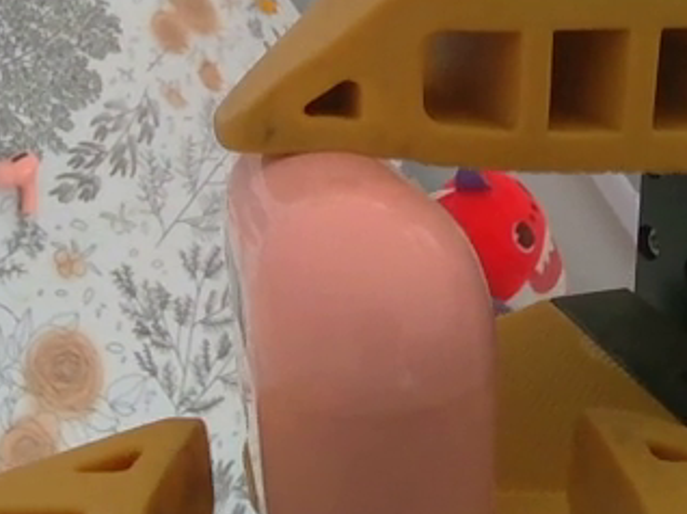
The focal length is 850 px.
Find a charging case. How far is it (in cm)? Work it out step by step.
Location: (364, 400)
Opposite edges: (249, 411), (495, 391)
Size in pixels = √((495 − 249)² + (411 − 391)²) = 247 px
Physical size ≈ 2.4 cm
Distance = focal length × physical size / size in pixels = 850 × 2.4 / 247 = 8.3 cm
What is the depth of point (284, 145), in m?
0.09
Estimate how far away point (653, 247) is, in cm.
15.6
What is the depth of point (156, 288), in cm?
43.9
